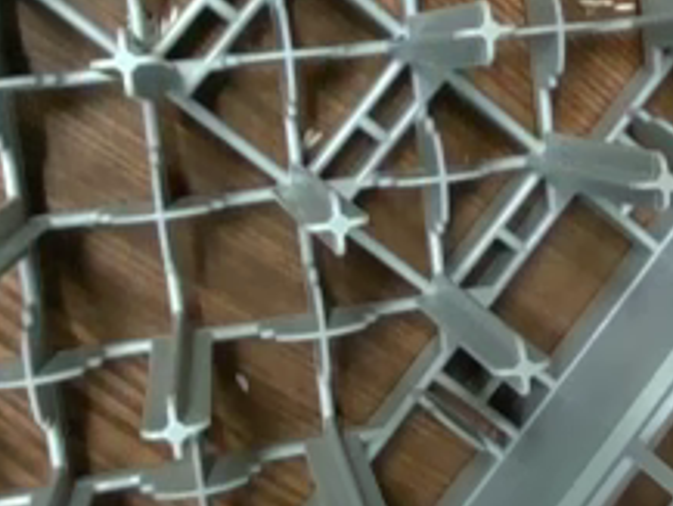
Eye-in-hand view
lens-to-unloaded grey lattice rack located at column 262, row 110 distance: 0.285 m.
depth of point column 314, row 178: 0.280 m.
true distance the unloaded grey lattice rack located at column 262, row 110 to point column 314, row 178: 0.025 m.
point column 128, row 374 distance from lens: 0.298 m.
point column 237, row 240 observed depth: 0.294 m.
